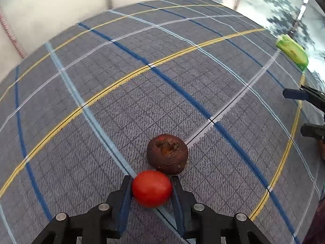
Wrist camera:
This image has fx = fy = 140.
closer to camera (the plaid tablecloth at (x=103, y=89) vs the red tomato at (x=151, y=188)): red tomato
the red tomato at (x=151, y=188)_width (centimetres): 3
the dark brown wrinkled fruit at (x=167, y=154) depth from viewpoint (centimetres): 11
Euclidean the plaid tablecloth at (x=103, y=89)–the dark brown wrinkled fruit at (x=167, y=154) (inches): 5
